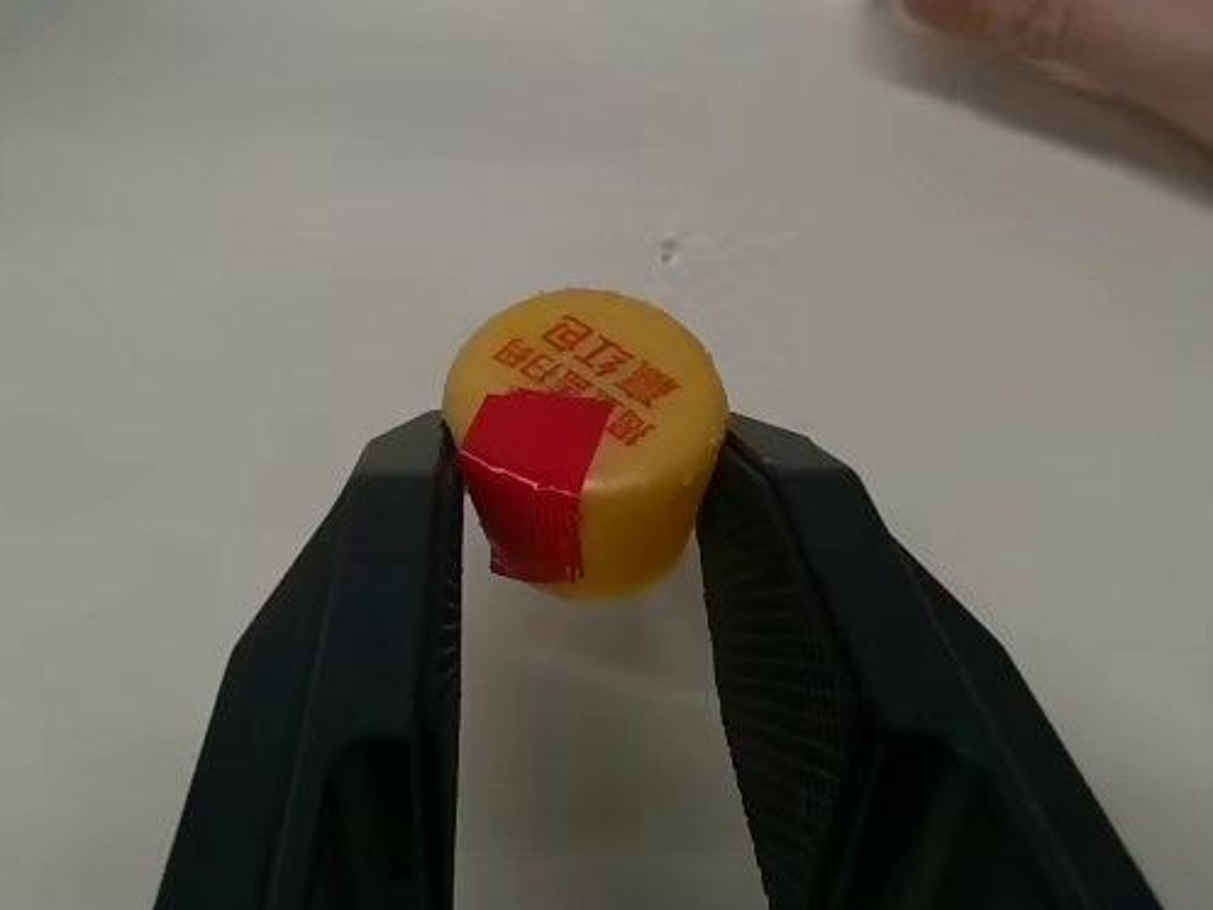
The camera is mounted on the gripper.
the yellow cap seen at (586, 425)_width: 2.5 centimetres
camera depth of the yellow cap seen at (586, 425): 8.5 centimetres
